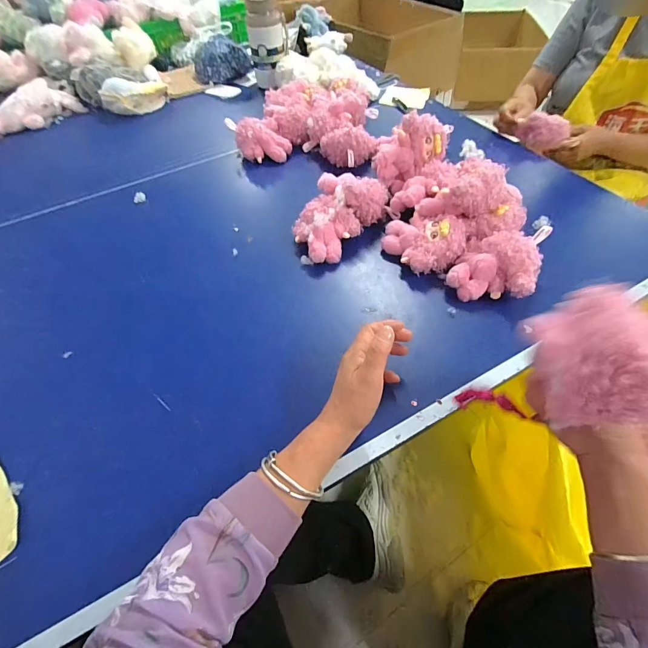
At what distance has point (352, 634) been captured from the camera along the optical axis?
2.370 feet

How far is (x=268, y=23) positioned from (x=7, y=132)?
2.489 feet

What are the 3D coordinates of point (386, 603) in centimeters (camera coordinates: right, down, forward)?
(13.0, 58.7, 74.0)

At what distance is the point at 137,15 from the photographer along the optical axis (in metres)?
1.144

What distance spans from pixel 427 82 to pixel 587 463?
1.662 meters

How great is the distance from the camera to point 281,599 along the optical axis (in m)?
0.751

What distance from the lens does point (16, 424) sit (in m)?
0.446

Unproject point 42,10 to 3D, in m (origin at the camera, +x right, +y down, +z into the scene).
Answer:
(-0.832, -0.924, 1.039)

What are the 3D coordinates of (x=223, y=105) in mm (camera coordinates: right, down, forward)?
(-288, -627, 1013)

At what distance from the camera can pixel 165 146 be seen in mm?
990

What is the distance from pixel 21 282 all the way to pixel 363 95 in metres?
0.784

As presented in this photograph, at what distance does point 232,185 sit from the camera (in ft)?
2.527

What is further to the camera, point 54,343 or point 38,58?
point 38,58

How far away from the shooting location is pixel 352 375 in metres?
0.368

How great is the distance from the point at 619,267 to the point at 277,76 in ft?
3.091

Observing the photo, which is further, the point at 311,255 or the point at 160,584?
the point at 311,255

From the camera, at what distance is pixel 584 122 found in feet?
2.764

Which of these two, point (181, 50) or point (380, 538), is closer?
point (380, 538)

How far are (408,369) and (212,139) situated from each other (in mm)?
892

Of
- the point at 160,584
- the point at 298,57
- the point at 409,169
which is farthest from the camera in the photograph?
the point at 298,57

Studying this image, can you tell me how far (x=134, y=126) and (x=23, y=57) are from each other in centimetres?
40.9

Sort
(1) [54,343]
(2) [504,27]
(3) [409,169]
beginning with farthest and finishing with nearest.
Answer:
(2) [504,27]
(3) [409,169]
(1) [54,343]

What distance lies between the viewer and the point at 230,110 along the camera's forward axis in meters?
1.009
